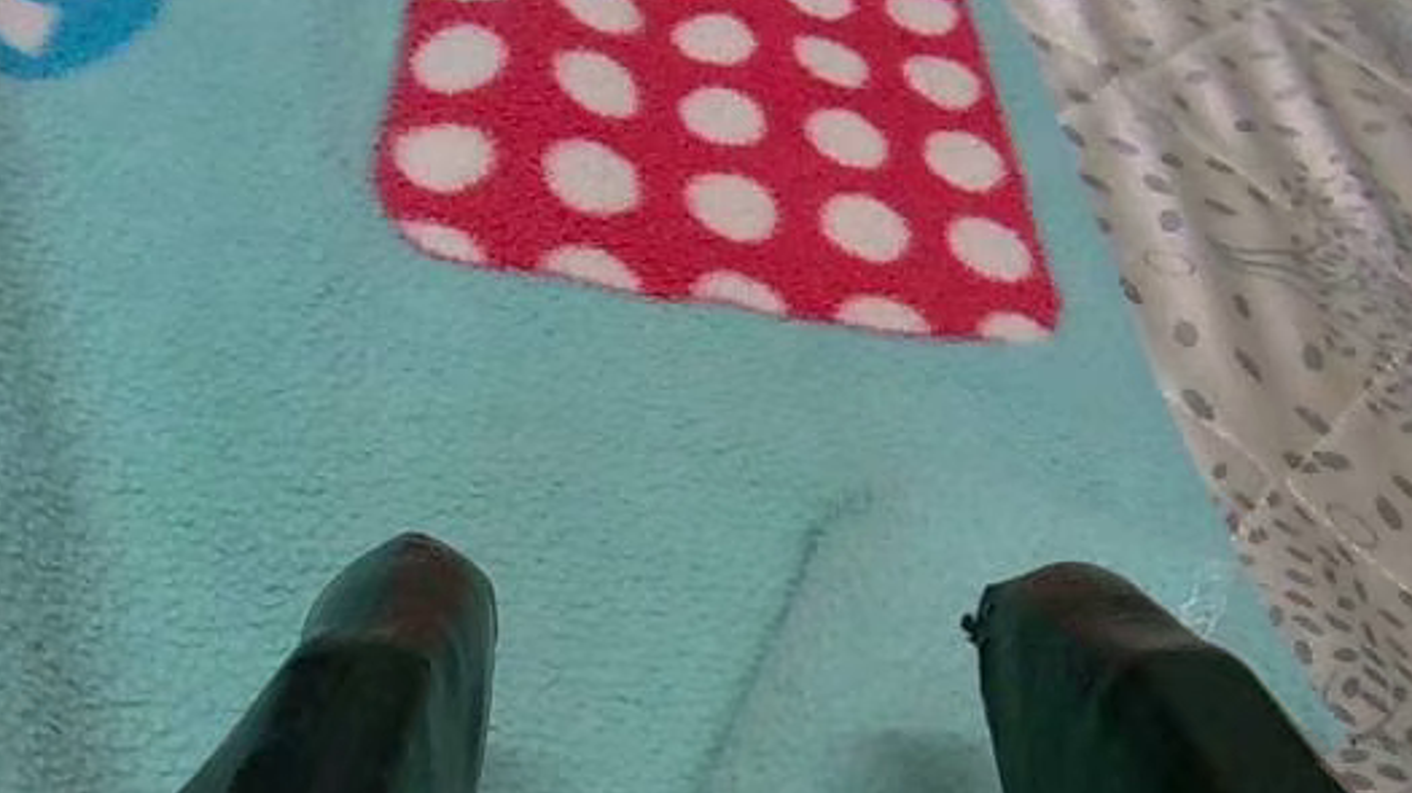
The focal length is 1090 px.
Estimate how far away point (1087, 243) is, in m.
0.240
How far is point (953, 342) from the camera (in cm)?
20.5
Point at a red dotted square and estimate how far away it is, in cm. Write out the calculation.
Pixel: (660, 106)
Edge pixels: (400, 61), (1018, 168)
Span in the image = sqrt((1018 - 400)^2 + (168 - 61)^2) = 627 px
Actual span ≈ 13.8 cm
Depth = focal length * actual span / span in the image = 1090 * 13.8 / 627 = 24.0 cm
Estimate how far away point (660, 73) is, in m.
0.234
